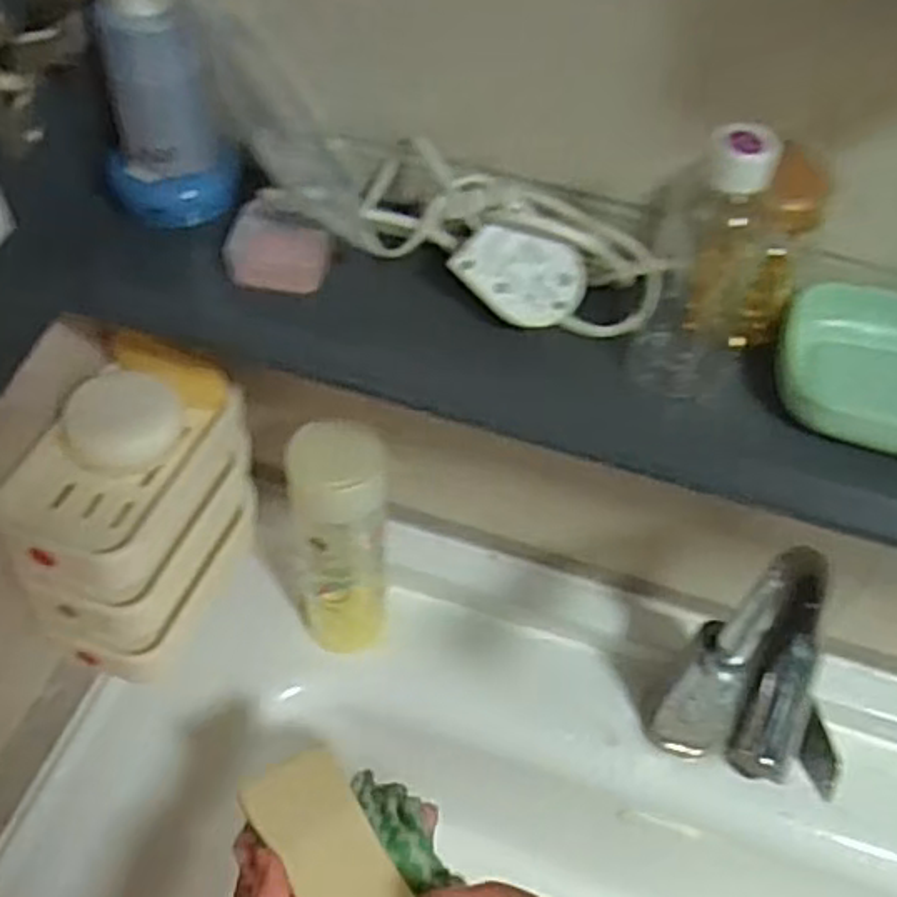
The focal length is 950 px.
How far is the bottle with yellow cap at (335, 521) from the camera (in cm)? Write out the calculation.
Edge pixels: (329, 419), (351, 653)
Real span ≈ 15.5 cm
Apparent span = √((351 − 329)² + (653 − 419)²) = 235 px
Depth = focal length × real span / apparent span = 950 × 15.5 / 235 = 62.7 cm
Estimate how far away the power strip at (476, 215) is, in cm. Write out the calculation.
Edge pixels: (368, 183), (656, 307)
Real span ≈ 14.4 cm
Apparent span = √((656 − 368)² + (307 − 183)²) = 314 px
Depth = focal length × real span / apparent span = 950 × 14.4 / 314 = 43.6 cm
